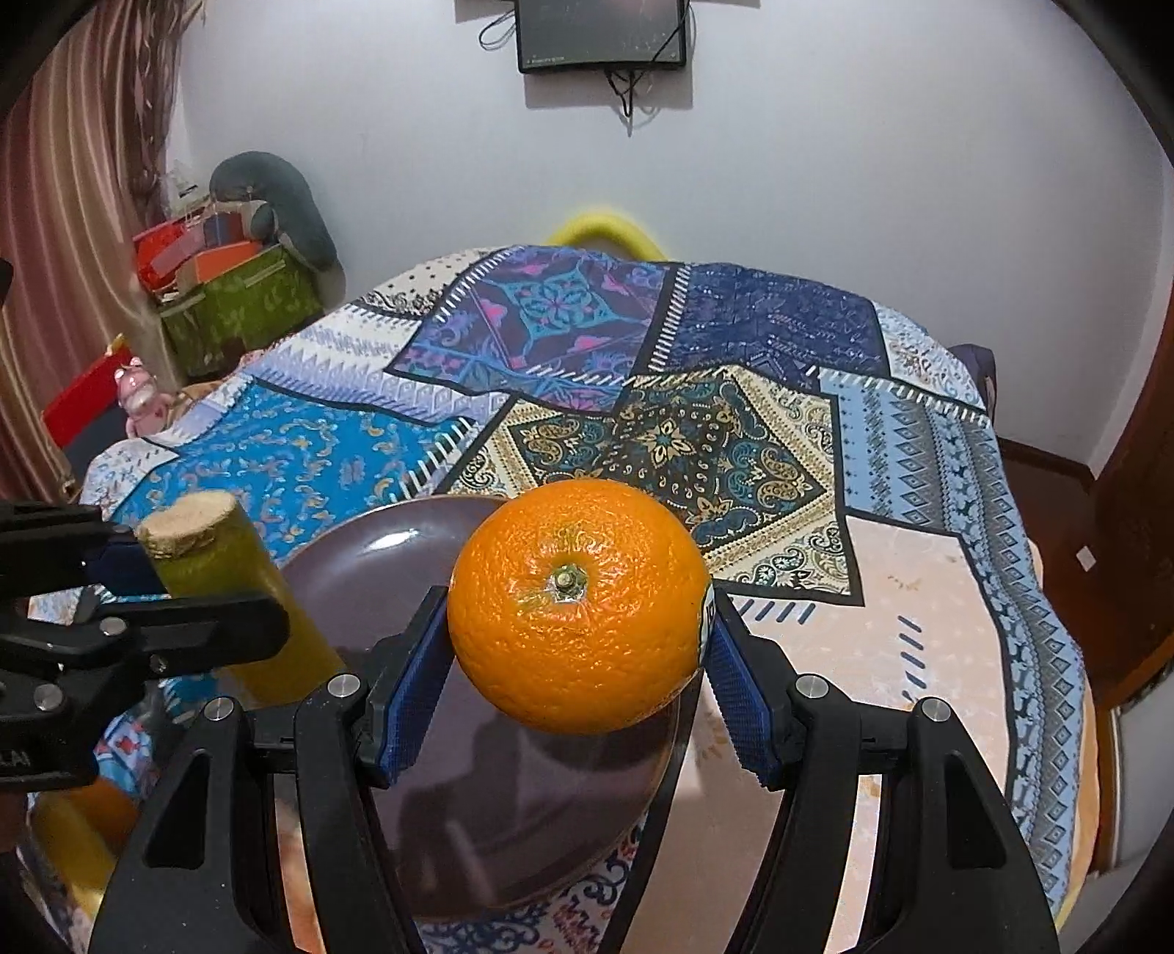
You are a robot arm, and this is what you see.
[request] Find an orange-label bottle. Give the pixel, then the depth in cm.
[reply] Orange-label bottle not visible.
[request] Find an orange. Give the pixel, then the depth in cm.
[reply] <578, 606>, 8.8 cm
